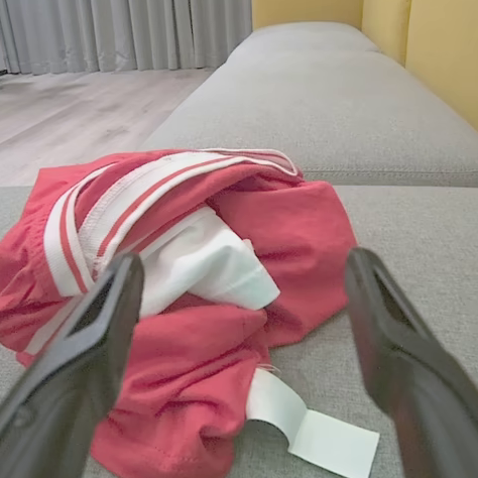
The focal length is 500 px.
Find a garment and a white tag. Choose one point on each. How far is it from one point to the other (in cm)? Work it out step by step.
Garment: at (233, 249), depth ≈ 23.9 cm
White tag: at (332, 443), depth ≈ 22.0 cm
Offset across the image ≈ 9.5 cm
Depth offset = 23.9 - 22.0 = 1.9 cm
Distance = √(offset across the image² + depth offset²) = √(9.5² + 1.9²) = 9.7 cm
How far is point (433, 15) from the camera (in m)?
1.234
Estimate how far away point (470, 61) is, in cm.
93.3
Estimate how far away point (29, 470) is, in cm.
6.6
